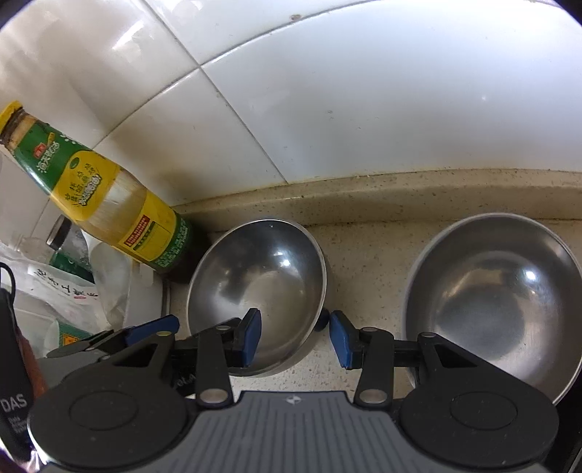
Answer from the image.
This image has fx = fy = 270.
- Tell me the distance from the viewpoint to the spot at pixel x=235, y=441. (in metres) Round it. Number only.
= 0.04
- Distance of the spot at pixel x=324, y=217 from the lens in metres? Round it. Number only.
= 0.23
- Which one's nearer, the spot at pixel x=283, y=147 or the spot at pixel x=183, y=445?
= spot at pixel x=183, y=445
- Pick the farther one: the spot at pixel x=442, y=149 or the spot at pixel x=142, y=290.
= spot at pixel x=142, y=290
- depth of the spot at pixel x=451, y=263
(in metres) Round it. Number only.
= 0.13
